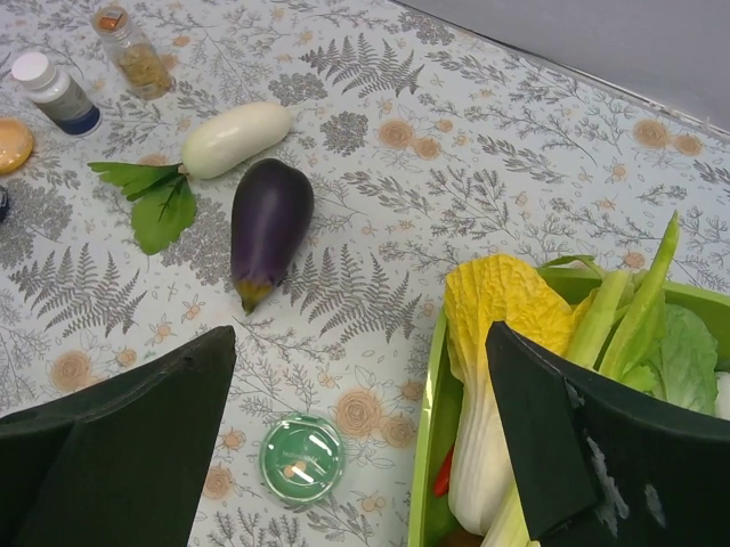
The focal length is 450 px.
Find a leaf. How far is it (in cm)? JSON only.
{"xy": [163, 213], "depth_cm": 48.6}
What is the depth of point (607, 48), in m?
0.51
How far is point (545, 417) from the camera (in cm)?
10.2
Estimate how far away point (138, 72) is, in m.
0.52
